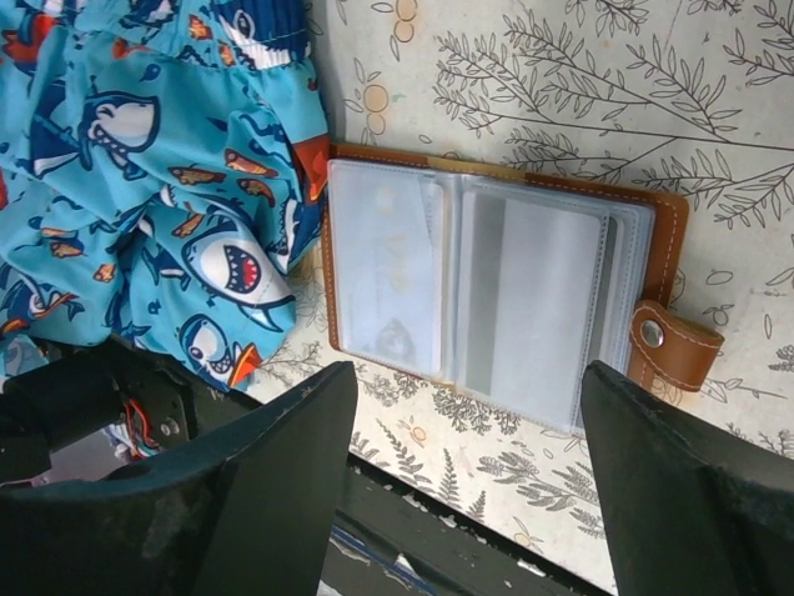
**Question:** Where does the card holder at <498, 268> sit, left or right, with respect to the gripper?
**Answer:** right

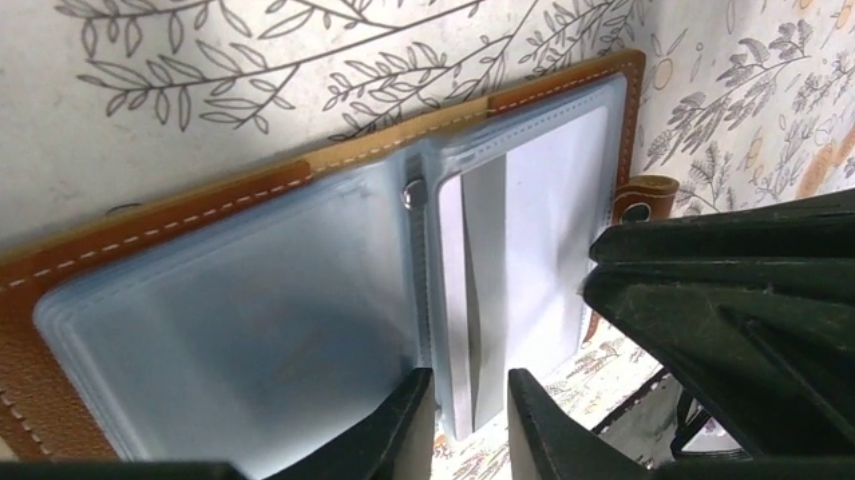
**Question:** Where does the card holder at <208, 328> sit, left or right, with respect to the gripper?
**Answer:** left

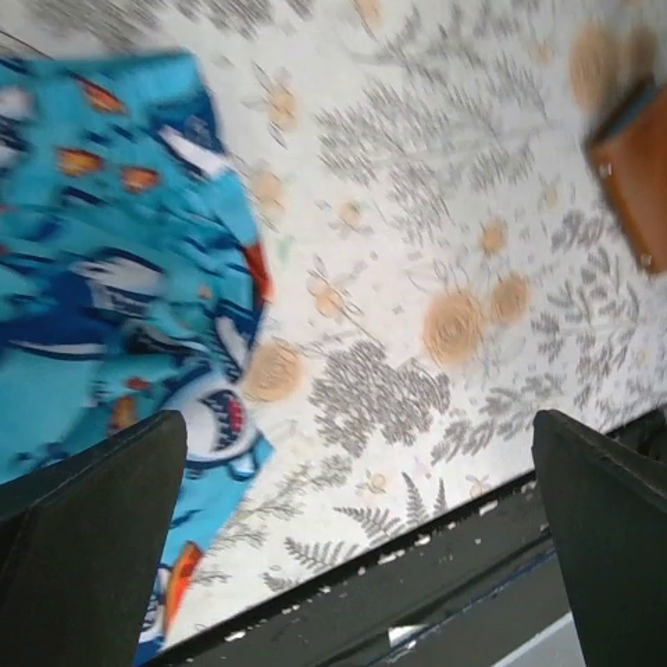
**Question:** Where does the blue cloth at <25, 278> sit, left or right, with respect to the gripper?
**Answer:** left

